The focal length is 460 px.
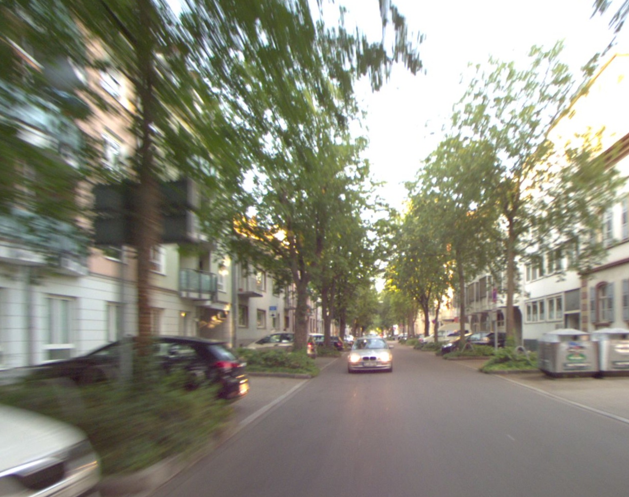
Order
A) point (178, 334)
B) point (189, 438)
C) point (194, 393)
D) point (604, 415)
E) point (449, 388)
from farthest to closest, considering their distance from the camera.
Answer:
point (178, 334) > point (449, 388) > point (604, 415) > point (194, 393) > point (189, 438)

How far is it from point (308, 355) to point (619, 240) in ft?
48.0

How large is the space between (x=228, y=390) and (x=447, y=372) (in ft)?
38.8

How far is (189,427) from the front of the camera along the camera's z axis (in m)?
5.78

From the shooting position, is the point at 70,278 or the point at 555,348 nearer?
the point at 555,348

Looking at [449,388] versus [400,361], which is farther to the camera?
[400,361]

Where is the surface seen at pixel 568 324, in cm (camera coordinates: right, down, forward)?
(1459, 423, 2444)

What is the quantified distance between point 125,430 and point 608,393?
11496 mm

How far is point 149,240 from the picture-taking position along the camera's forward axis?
6.51 m

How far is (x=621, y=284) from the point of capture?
1891 cm

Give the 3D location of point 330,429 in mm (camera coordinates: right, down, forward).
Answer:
(286, 3134, 7581)

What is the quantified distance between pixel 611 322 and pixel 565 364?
27.8 ft

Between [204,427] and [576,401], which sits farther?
[576,401]

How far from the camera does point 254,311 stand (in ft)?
114

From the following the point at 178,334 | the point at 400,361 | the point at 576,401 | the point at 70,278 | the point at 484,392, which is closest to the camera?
the point at 576,401

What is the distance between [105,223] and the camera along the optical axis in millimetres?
8828

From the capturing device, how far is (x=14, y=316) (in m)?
12.5

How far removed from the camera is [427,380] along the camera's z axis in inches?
568

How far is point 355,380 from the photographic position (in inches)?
609

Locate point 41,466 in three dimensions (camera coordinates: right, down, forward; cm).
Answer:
(-195, 159, 338)

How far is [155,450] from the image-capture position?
5.10 meters

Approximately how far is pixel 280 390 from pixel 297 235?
21.2 ft

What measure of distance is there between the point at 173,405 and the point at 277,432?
7.72ft
